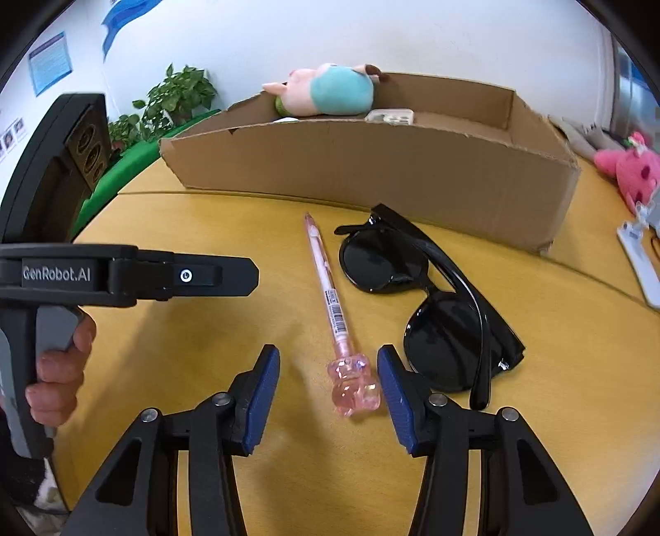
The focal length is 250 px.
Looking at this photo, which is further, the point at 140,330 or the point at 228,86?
the point at 228,86

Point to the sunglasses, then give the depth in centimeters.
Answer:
(429,305), 13.7 centimeters

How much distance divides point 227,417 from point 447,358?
0.11 m

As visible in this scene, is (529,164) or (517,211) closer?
(529,164)

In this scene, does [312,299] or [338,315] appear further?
[312,299]

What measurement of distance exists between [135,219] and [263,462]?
40.3 centimetres

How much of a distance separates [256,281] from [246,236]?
106mm

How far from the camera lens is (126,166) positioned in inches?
28.75

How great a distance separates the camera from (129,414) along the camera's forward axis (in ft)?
0.41

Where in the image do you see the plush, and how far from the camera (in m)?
[330, 93], 0.330 m

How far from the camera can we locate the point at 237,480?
98mm

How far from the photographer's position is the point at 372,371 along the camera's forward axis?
126 millimetres

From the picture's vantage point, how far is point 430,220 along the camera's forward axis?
0.592 feet

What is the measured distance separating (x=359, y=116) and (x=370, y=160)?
0.30 metres

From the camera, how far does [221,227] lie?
0.23 meters

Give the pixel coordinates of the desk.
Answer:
(173, 338)

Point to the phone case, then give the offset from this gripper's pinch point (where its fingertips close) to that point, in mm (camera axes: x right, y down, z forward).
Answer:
[390, 116], offset (107, -323, 225)

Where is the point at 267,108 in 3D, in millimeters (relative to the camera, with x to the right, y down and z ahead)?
(-115, -338, 390)

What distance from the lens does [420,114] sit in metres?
0.36

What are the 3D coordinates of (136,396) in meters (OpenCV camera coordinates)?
(-0.140, 0.082, 0.133)

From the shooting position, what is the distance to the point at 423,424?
2.53 inches

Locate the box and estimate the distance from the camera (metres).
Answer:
(371, 165), 0.162 metres

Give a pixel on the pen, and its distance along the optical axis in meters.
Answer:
(328,289), 0.153 meters
